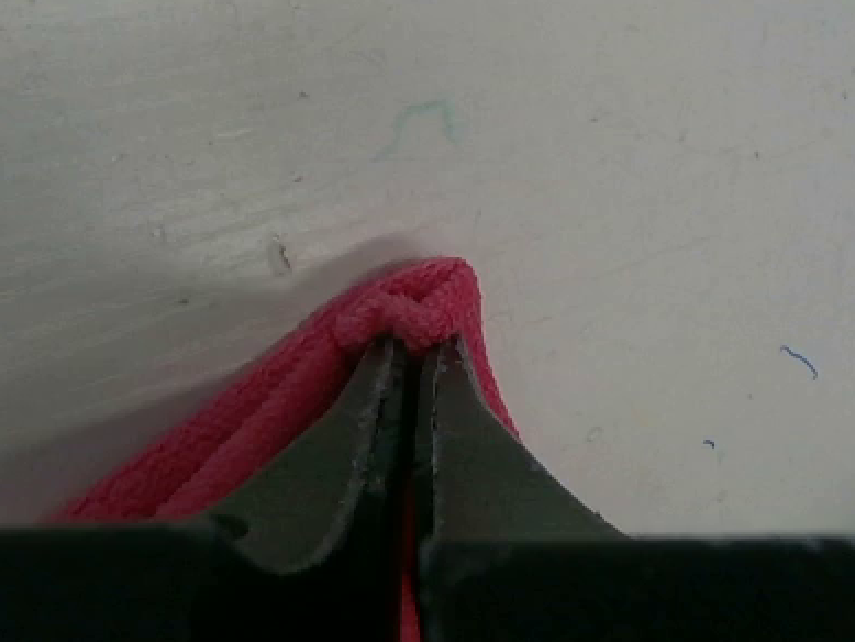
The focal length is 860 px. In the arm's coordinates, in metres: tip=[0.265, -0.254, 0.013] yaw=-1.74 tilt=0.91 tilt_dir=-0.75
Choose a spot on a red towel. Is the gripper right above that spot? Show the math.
Red towel: at (423, 302)
Spot straight below the gripper: (387, 331)
Error right in the image ~ 0.002 m
Error up in the image ~ 0.007 m
Image right, in the arm's axes = (cos(yaw), sin(yaw)) = (cos(-1.74), sin(-1.74)) = (-0.168, -0.986)
Image up, in the arm's axes = (-sin(yaw), cos(yaw)) = (0.986, -0.168)
Move = error right * image right + error up * image up = 0.002 * (-0.168, -0.986) + 0.007 * (0.986, -0.168) = (0.007, -0.003) m
Target = tip + move = (0.265, -0.254) + (0.007, -0.003) = (0.272, -0.257) m
Length of the move = sqrt(0.007**2 + (-0.003)**2) = 0.008 m
Lined up (within 0.02 m)? 0.008 < 0.02, so yes
